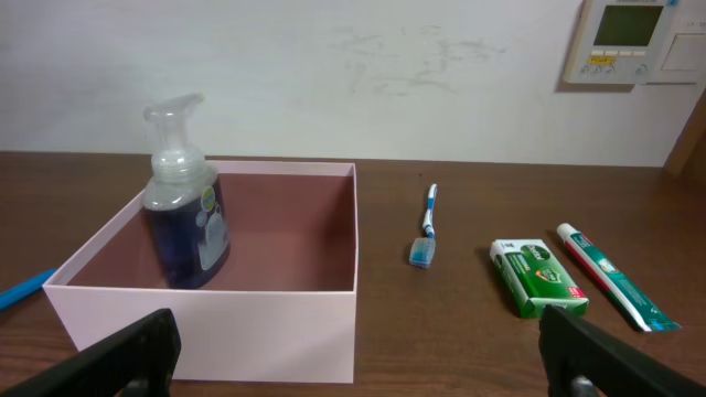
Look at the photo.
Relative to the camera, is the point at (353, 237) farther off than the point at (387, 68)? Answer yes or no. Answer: no
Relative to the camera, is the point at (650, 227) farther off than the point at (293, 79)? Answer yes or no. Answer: no
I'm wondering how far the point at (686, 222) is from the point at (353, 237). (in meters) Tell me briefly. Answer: Best guess: 0.479 m.
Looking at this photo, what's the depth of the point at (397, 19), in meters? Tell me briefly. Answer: Depth: 0.522 m.
